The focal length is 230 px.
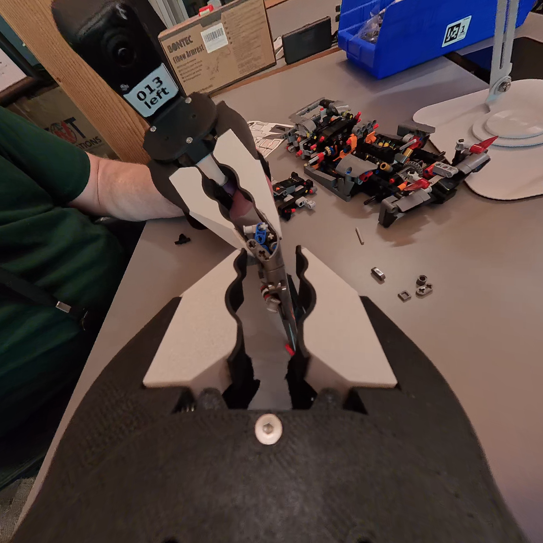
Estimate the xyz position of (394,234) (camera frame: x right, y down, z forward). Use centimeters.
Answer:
(13.5, -4.1, 25.0)

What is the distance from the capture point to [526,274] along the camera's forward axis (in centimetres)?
19.2

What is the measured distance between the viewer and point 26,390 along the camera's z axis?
10.55 inches

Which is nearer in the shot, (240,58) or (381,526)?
(381,526)

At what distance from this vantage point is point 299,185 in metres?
0.324

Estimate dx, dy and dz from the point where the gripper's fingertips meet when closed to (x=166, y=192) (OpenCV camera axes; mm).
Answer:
(-89, -51, 38)

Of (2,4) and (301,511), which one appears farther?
(2,4)

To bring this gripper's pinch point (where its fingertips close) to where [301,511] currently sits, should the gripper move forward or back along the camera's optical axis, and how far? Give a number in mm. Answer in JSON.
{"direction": "back", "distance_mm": 113}

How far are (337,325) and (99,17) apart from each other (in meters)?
0.206

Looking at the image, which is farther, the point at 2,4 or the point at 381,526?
the point at 2,4

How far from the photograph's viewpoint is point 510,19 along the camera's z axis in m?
0.253

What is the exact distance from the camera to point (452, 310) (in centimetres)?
19.2

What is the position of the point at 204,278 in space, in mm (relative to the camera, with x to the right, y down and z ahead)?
(-30, 3, 103)

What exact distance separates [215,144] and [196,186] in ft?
0.146

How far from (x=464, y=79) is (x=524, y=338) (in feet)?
1.460

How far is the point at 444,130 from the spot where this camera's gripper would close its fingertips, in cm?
34.1

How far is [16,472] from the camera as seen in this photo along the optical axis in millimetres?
266

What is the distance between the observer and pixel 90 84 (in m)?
0.592

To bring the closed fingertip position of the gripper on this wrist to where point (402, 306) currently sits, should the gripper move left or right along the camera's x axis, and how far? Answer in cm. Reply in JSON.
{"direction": "right", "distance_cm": 11.7}

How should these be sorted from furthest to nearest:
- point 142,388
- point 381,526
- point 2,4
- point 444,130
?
point 2,4, point 444,130, point 142,388, point 381,526

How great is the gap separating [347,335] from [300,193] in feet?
0.892

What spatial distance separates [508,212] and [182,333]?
31.7 centimetres

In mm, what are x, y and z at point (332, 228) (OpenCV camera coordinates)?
(75, -53, 278)

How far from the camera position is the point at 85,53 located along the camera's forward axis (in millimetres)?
137

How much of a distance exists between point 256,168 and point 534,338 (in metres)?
0.242

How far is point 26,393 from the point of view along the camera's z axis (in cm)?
27.1

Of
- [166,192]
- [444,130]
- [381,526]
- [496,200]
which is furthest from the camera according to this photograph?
[444,130]
